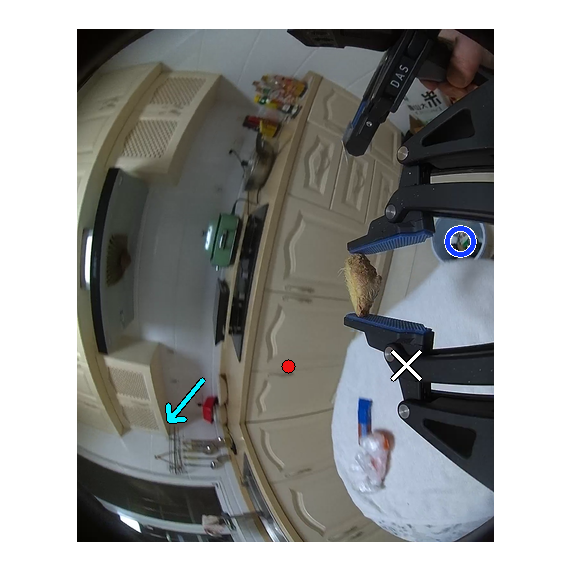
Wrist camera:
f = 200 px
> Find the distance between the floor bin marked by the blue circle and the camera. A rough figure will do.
About 66 centimetres
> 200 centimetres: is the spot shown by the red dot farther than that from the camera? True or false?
False
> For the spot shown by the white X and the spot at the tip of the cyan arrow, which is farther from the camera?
The spot at the tip of the cyan arrow
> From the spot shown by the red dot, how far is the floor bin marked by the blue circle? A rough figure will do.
About 103 centimetres
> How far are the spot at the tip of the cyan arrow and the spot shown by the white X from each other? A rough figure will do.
About 186 centimetres
